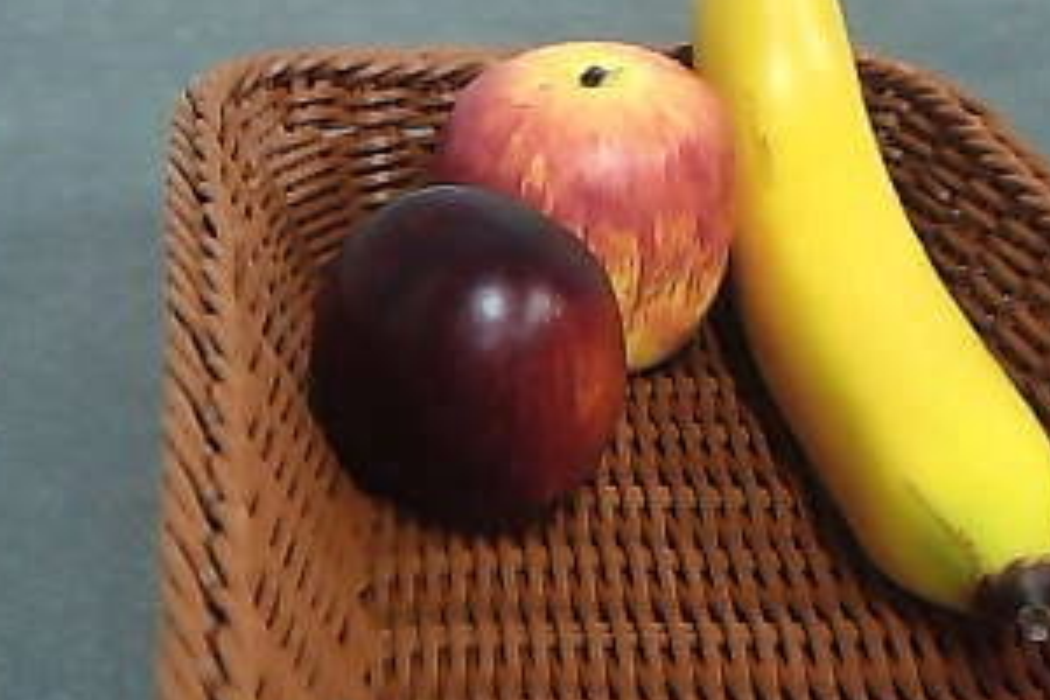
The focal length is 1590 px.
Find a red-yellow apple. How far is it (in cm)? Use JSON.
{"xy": [603, 176], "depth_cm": 33.5}
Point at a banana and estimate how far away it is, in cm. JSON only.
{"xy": [866, 288], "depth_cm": 32.9}
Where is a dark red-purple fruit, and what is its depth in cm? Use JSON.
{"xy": [470, 355], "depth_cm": 29.4}
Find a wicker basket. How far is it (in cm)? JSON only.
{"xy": [257, 593], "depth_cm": 23.3}
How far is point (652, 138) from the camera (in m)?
0.339
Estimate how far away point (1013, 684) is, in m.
0.292
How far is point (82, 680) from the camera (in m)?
0.298
